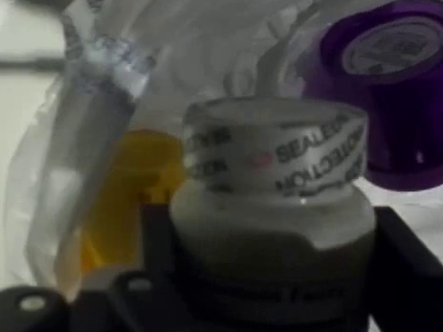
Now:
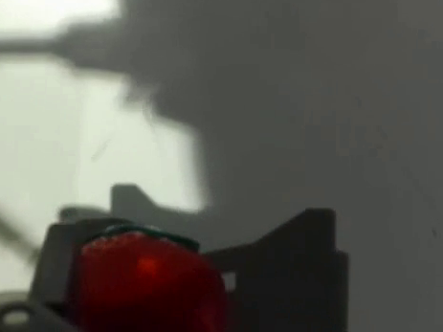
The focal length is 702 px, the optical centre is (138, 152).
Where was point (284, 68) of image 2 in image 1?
out of view
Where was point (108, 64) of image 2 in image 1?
out of view
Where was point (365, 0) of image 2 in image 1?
out of view
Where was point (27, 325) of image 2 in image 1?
on the gripper
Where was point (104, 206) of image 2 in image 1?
out of view
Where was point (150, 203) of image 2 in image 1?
out of view
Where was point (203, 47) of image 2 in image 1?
out of view
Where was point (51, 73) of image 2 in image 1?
out of view
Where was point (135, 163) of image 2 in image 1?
out of view
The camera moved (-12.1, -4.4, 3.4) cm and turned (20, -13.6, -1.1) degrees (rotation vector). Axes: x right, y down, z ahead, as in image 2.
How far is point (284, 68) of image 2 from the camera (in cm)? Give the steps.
Same point in image 1: out of view, so can't triangulate
Depth ≈ 19.7 cm
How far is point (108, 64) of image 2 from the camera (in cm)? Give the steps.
Same point in image 1: out of view, so can't triangulate
Depth ≈ 20.1 cm
